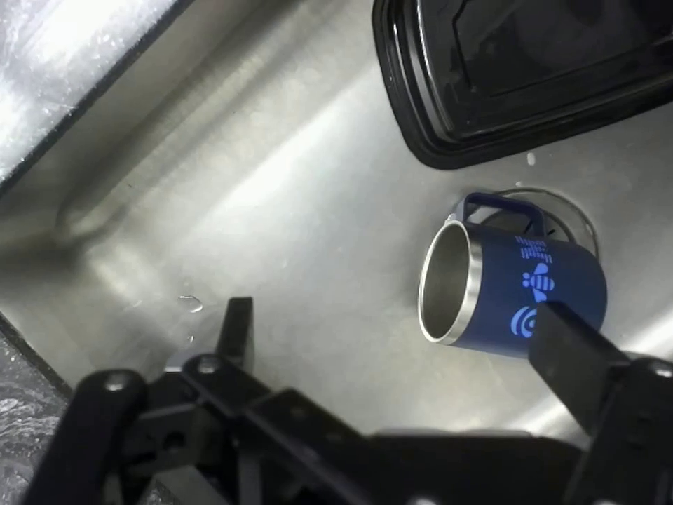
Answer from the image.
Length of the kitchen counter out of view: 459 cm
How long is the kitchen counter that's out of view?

459 cm

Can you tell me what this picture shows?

A dark blue mug lies on its side in a metal sink near a shiny black plastic item, with black gripper parts in the foreground.

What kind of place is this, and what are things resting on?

Things are resting in the bottom of a metal sink.

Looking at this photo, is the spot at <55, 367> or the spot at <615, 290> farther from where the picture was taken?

spot at <615, 290>

